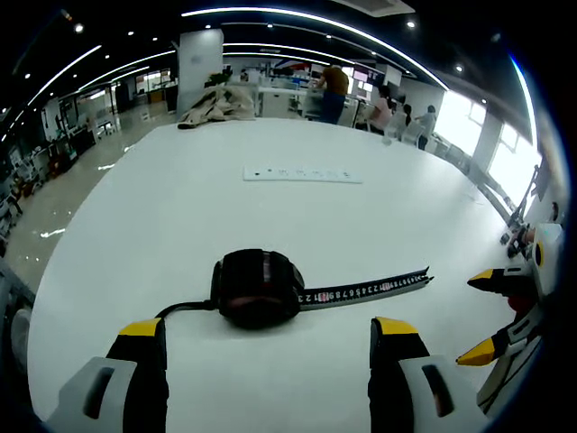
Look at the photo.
I'm trying to tell which is farther from the camera, the point at (268,104) or the point at (327,182).
Answer:
The point at (268,104)
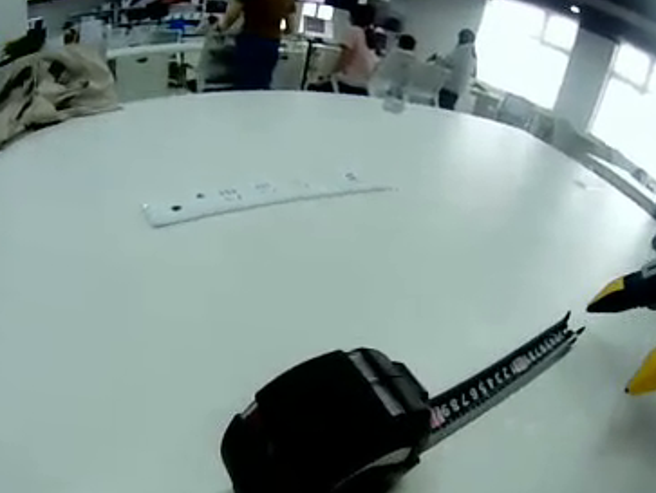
I'm trying to tell which is farther from the camera, the point at (212,293) or the point at (524,143).
Answer:
The point at (524,143)
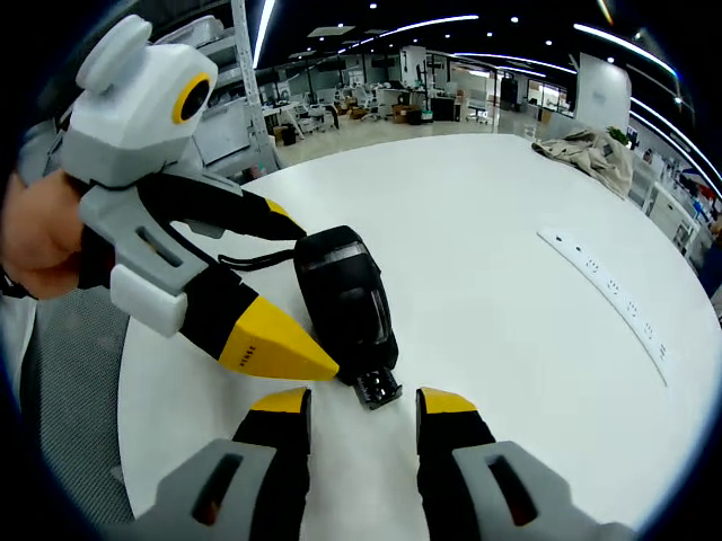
I'm trying to tell which is farther from the camera, the point at (220,171) or the point at (282,337).
Answer:
The point at (220,171)
